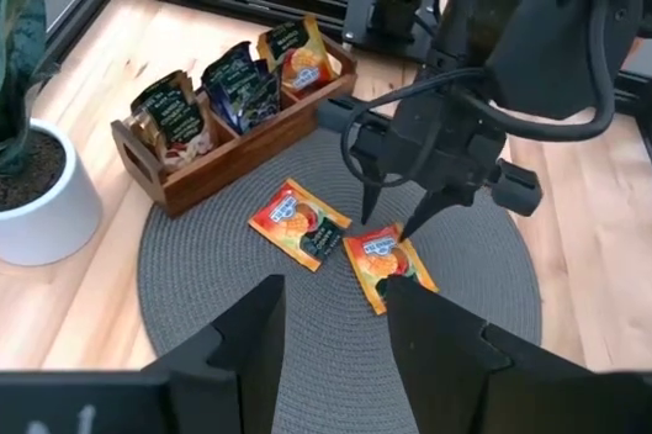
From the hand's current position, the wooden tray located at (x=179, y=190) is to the left.
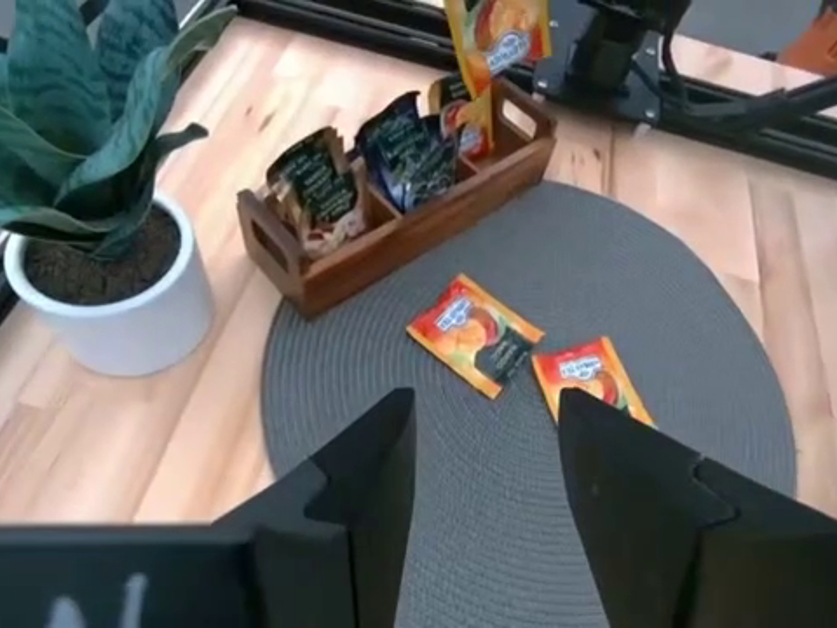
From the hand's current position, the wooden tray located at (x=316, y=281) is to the left.
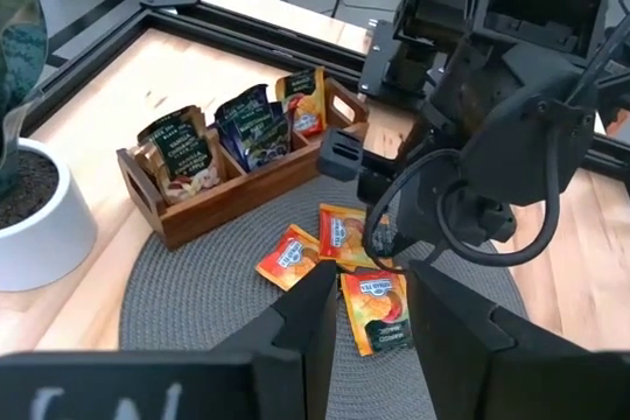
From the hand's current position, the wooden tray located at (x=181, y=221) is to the left.
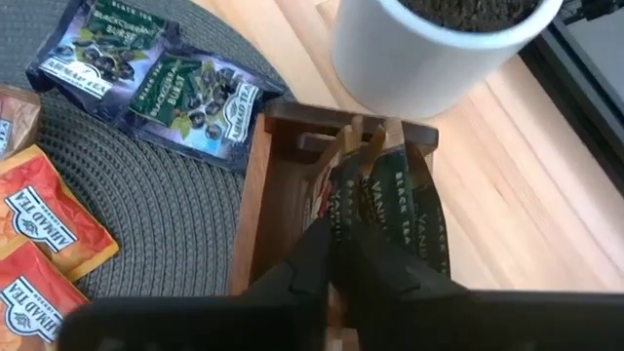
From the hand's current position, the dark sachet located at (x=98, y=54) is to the left.
